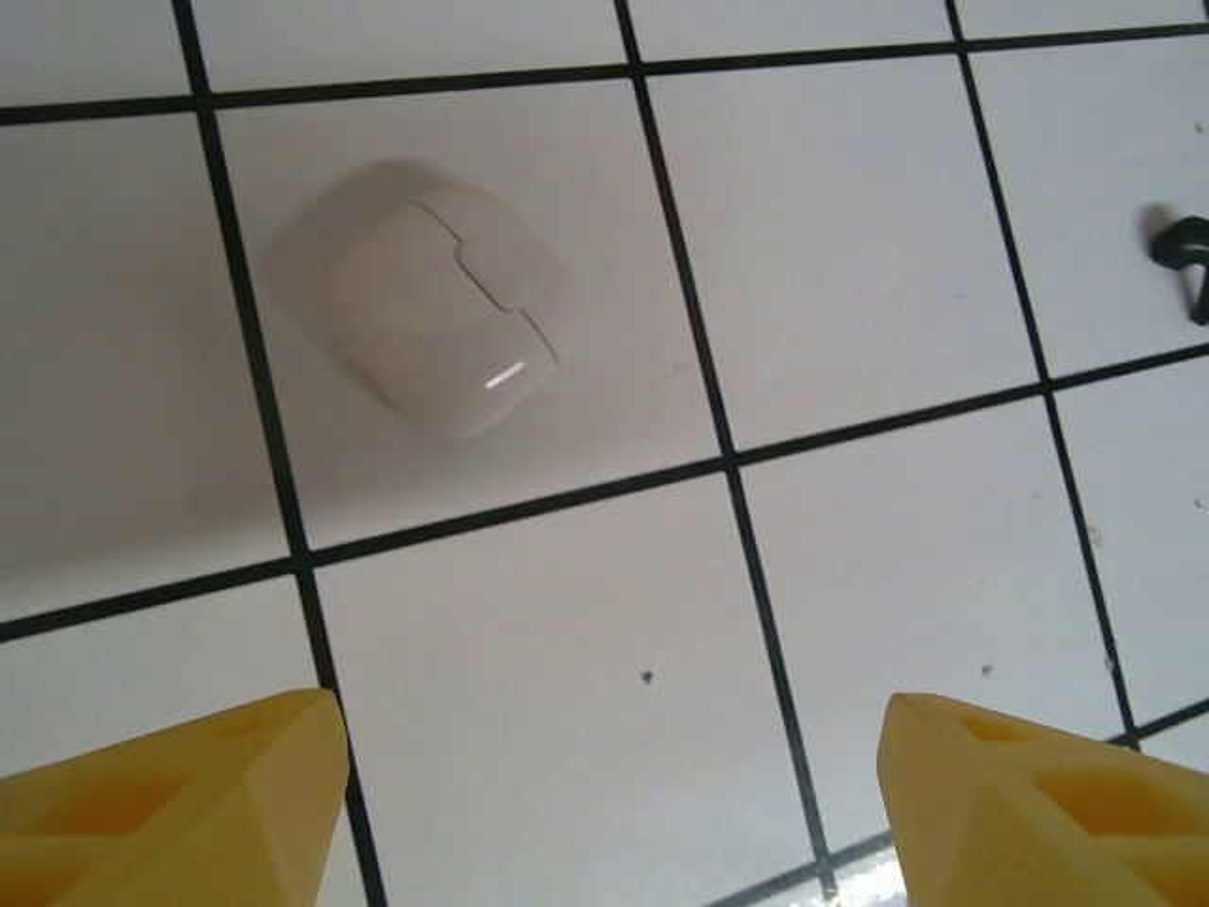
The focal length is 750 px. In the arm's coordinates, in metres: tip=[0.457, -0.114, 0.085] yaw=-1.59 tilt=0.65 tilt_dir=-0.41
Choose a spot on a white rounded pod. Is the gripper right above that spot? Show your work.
White rounded pod: pixel (444, 293)
Spot straight below the gripper: (516, 654)
Offset right in the image ≈ -0.018 m
Offset up in the image ≈ 0.076 m
Image right, in the arm's axes = (cos(yaw), sin(yaw)) = (cos(-1.59), sin(-1.59)) = (-0.019, -1.000)
Image up, in the arm's axes = (-sin(yaw), cos(yaw)) = (1.000, -0.019)
Move = offset right * image right + offset up * image up = -0.018 * (-0.019, -1.000) + 0.076 * (1.000, -0.019) = (0.076, 0.017) m
Target = tip + move = (0.457, -0.114) + (0.076, 0.017) = (0.533, -0.097) m
Distance to move = sqrt(0.076^2 + 0.017^2) = 0.078 m
Lined up (within 0.02 m)? 0.078 >= 0.02, so no
